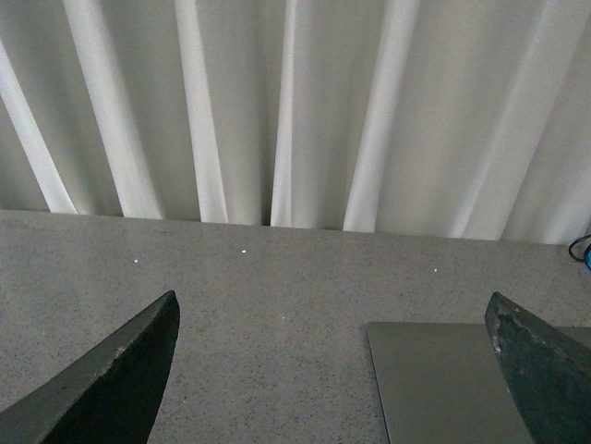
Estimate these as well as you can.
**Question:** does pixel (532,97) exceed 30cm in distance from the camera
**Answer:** Yes.

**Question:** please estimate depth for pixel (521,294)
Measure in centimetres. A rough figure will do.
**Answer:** About 54cm.

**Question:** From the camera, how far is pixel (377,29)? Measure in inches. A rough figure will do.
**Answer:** About 20in.

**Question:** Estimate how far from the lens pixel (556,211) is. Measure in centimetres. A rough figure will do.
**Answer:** About 63cm.

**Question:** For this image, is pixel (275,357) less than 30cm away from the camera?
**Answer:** No.

